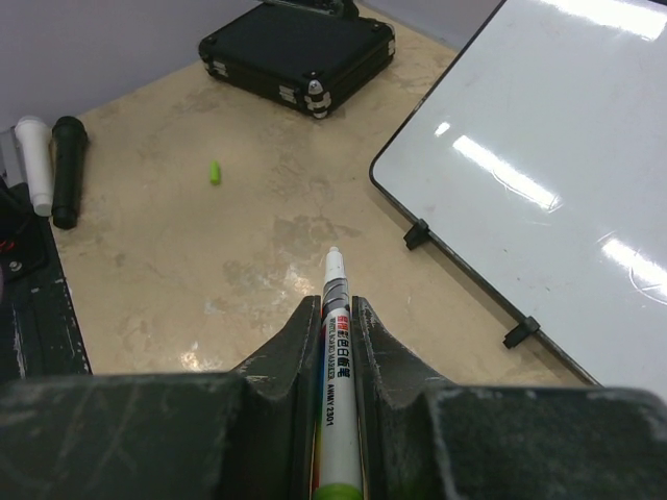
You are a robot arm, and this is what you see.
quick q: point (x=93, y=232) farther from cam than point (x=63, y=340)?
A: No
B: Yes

B

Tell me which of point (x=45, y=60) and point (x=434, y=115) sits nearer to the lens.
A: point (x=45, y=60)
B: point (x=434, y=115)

B

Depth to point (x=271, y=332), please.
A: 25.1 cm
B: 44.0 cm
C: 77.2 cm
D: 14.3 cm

B

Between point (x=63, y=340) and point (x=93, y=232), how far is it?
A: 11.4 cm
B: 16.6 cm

B

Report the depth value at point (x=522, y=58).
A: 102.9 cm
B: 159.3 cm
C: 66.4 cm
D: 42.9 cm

D

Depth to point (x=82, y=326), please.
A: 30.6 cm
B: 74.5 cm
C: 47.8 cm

C

